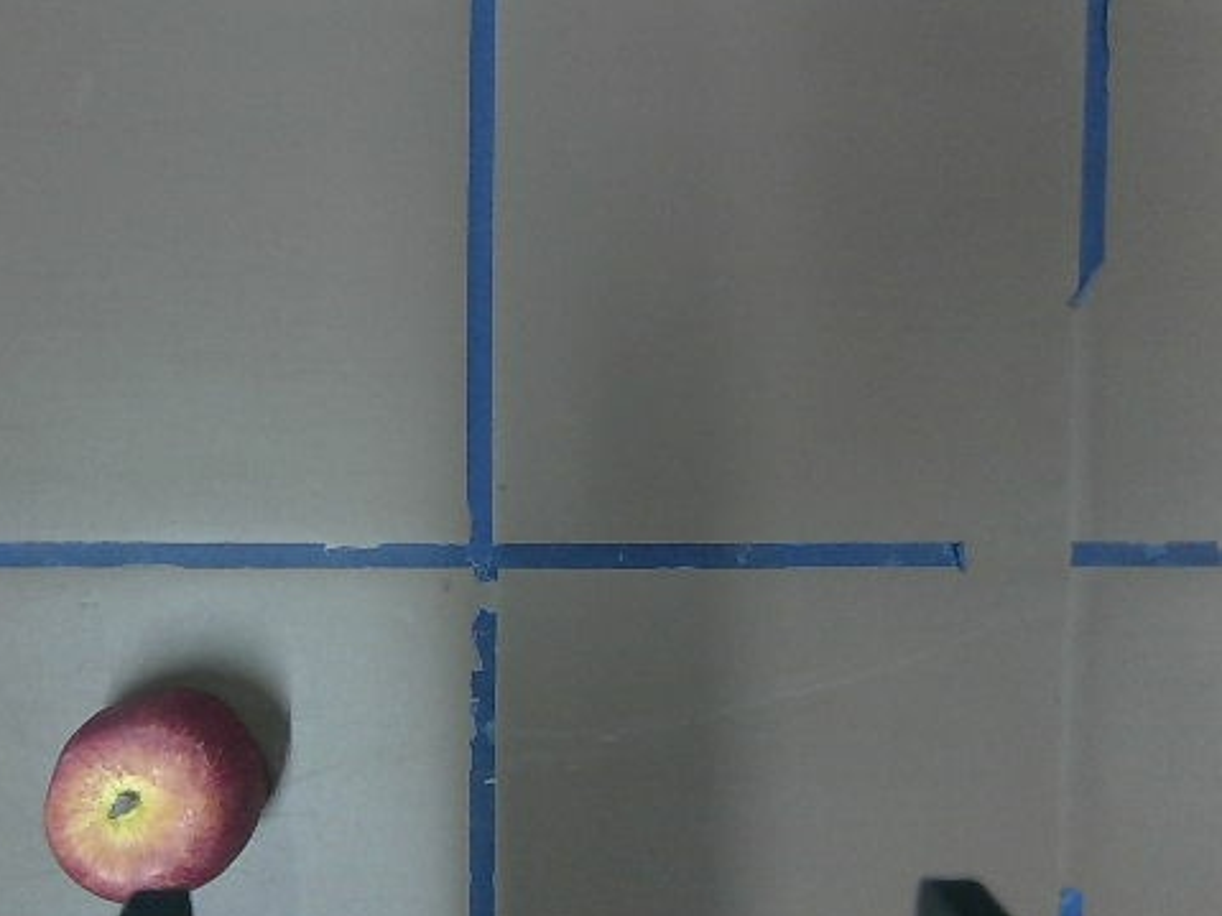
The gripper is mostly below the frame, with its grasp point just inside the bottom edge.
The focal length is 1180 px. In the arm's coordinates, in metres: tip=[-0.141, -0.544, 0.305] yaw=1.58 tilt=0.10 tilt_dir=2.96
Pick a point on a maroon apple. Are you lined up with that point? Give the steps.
Maroon apple: at (156, 797)
Spot straight below the gripper: (480, 616)
Gap right in the image ≈ -0.118 m
Gap up in the image ≈ -0.055 m
Image right, in the arm's axes = (cos(yaw), sin(yaw)) = (cos(1.58), sin(1.58)) = (-0.009, 1.000)
Image up, in the arm's axes = (-sin(yaw), cos(yaw)) = (-1.000, -0.009)
Move = gap right · image right + gap up · image up = -0.118 · (-0.009, 1.000) + (-0.055) · (-1.000, -0.009) = (0.056, -0.118) m
Goal = tip + move = (-0.141, -0.544) + (0.056, -0.118) = (-0.085, -0.662) m
Distance to move = √(0.056² + (-0.118)²) = 0.131 m
Lined up (within 0.02 m)? 0.131 ≥ 0.02, so no
